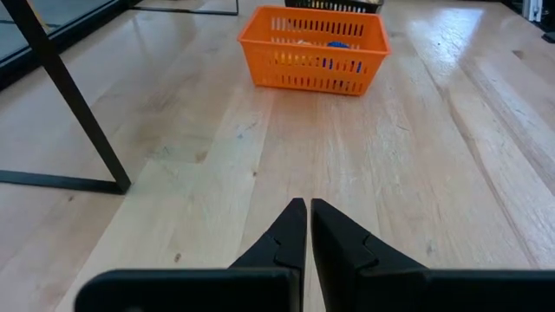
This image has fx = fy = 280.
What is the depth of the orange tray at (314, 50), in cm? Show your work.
True size ≈ 14.6 cm
Edge pixels: (241, 44), (386, 56)
Apparent size = √((386 − 241)² + (56 − 44)²) = 145 px
Distance from the camera = focal length × true size ÷ apparent size = 280 × 14.6 ÷ 145 = 28.2 cm
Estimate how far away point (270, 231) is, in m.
0.076
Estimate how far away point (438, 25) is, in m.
0.497
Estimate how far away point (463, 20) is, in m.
0.522
